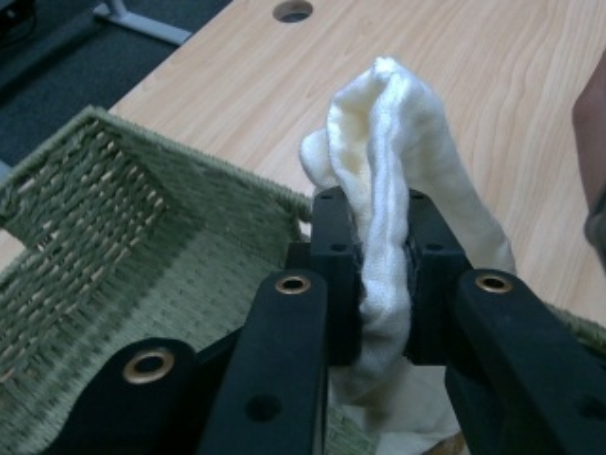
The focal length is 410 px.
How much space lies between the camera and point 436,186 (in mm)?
122

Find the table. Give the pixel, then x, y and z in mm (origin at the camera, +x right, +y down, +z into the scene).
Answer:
(508, 78), at (206, -150, 395)

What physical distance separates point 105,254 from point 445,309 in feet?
0.995

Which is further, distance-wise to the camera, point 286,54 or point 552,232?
point 286,54

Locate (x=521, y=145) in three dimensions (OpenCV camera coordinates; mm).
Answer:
(195, -73, 349)

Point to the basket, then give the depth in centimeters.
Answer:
(80, 249), 30.5 centimeters

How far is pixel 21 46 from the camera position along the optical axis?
5.904ft

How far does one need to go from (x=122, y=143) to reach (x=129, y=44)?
1.677m

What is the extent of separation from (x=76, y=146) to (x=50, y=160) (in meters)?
0.017

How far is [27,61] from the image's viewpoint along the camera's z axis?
173.8 cm

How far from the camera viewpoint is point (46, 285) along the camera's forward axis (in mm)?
295

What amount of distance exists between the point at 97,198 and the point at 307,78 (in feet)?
0.795

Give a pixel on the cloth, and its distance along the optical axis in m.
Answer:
[383, 190], 0.096 m

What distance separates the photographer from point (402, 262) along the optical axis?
9.0 centimetres

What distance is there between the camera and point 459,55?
0.422m

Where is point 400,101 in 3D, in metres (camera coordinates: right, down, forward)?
(0.025, -0.032, 0.102)

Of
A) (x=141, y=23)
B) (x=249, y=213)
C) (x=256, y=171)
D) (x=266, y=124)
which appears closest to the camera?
(x=249, y=213)

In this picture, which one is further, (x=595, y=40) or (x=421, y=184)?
(x=595, y=40)

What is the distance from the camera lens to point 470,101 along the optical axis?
1.263ft

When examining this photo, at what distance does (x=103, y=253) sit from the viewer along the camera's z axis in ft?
1.060
